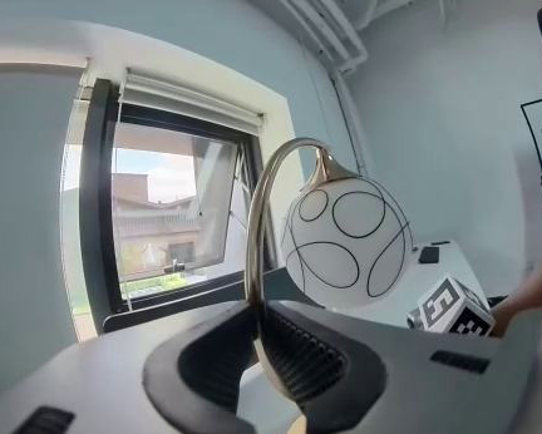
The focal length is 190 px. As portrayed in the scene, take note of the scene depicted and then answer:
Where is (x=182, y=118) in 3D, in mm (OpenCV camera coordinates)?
(-376, -425, 702)

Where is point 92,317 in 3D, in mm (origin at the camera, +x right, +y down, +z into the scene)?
(-497, 294, 368)

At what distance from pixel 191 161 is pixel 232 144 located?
0.27 metres

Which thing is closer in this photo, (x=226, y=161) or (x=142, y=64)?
(x=142, y=64)

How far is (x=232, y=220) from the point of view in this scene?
43.73 inches

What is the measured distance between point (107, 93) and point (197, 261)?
85.6 centimetres

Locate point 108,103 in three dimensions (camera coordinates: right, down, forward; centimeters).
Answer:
(-56.5, -40.0, 46.4)

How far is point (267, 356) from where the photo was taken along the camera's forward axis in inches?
3.83

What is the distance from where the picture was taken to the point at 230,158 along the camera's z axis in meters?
1.03

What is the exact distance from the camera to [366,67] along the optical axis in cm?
168.2

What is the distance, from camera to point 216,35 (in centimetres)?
57.1

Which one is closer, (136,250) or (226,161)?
(136,250)

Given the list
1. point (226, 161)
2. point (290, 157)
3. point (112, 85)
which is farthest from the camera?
point (226, 161)

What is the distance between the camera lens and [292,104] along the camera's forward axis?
35.24 inches

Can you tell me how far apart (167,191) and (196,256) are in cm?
37.0

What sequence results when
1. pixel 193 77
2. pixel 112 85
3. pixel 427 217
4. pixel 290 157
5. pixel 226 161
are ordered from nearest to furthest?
pixel 112 85 → pixel 193 77 → pixel 290 157 → pixel 226 161 → pixel 427 217

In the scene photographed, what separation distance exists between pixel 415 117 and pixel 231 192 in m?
1.90

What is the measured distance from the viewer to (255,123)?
92.7 centimetres

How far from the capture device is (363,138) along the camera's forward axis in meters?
1.72

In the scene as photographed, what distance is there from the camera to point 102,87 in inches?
17.21

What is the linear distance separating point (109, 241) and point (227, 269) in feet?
2.61

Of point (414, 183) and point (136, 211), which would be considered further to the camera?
point (414, 183)

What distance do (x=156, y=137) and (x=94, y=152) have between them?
0.31 meters
